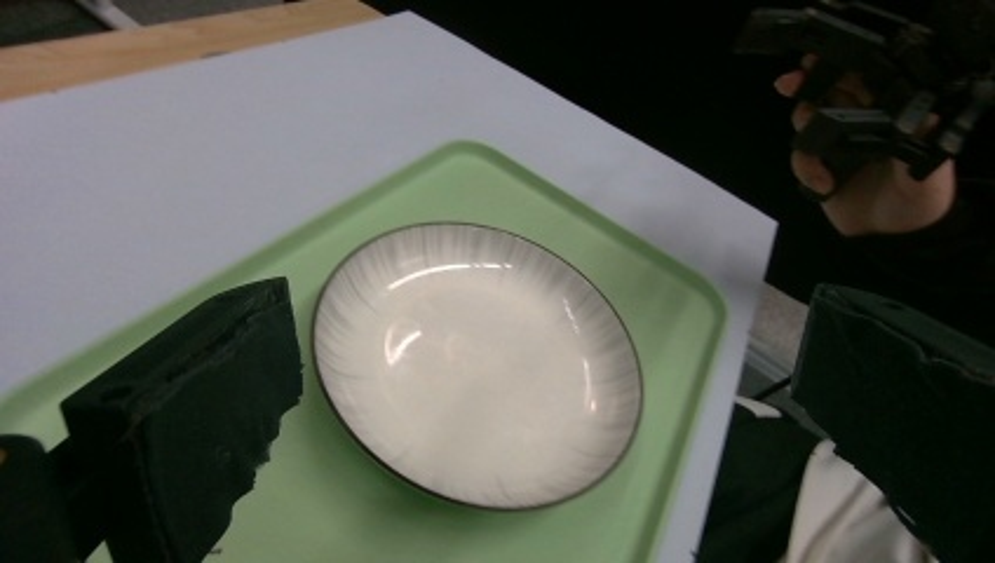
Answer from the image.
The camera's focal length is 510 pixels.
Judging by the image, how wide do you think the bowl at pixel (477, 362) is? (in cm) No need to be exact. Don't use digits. Eighteen centimetres
